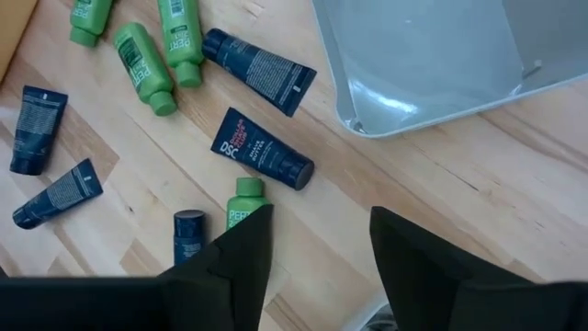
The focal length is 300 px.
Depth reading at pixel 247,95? 28.7 cm, roughly.
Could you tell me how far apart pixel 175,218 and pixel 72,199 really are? Straight line: 15.8 cm.
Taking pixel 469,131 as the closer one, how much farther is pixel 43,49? Just about 14.8 cm.
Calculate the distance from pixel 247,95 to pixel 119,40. Estimated: 14.7 cm.
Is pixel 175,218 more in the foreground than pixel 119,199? yep
